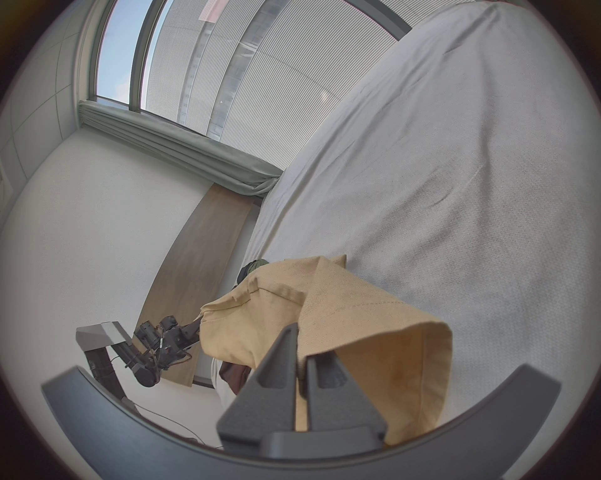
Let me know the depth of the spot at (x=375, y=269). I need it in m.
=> The camera sees the spot at (x=375, y=269) at a depth of 0.176 m.
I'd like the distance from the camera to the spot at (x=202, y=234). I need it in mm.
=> The camera sees the spot at (x=202, y=234) at a depth of 1033 mm.
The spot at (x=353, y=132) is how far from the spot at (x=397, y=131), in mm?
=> Taking depth into account, the spot at (x=397, y=131) and the spot at (x=353, y=132) are 192 mm apart.
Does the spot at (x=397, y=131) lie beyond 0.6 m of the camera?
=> No
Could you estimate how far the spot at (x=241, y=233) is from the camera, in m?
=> The spot at (x=241, y=233) has a depth from the camera of 1.230 m.
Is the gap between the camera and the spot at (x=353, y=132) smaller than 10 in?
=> No
